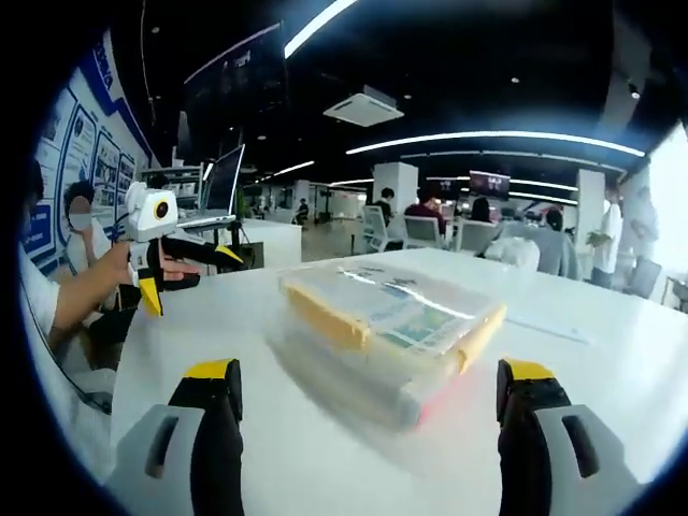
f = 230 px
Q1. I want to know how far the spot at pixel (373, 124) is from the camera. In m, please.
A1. 3.594

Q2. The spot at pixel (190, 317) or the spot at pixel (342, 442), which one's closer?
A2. spot at pixel (342, 442)

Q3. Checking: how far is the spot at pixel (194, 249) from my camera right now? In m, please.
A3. 0.268

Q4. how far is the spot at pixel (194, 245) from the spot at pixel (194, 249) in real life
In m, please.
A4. 0.007

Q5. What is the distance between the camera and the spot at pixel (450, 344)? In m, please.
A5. 0.135

